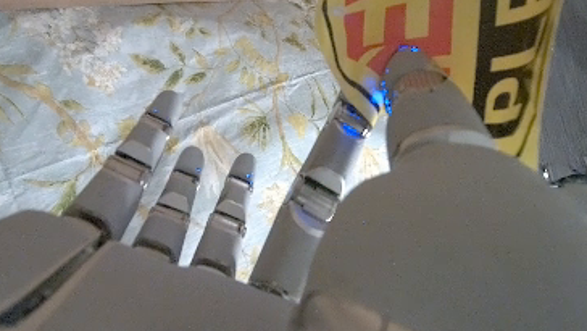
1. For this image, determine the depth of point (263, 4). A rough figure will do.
Close to 27 inches.
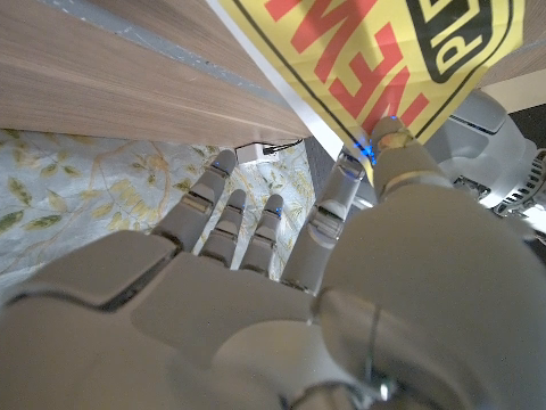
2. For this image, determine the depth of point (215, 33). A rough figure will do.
Close to 9 inches.
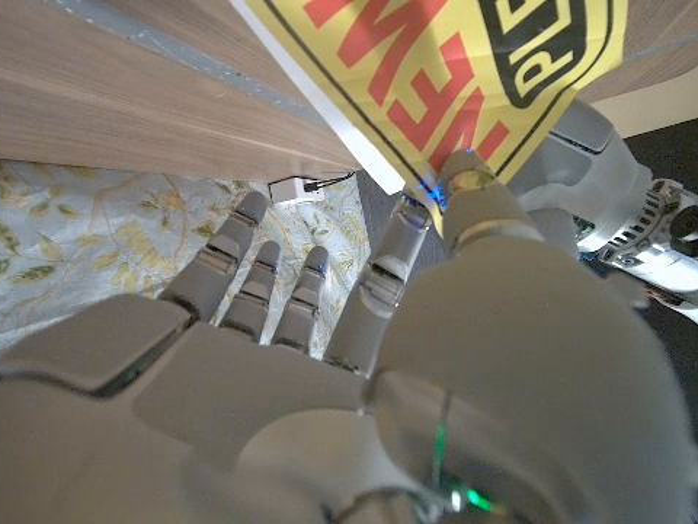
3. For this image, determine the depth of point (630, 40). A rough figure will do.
Close to 16 inches.
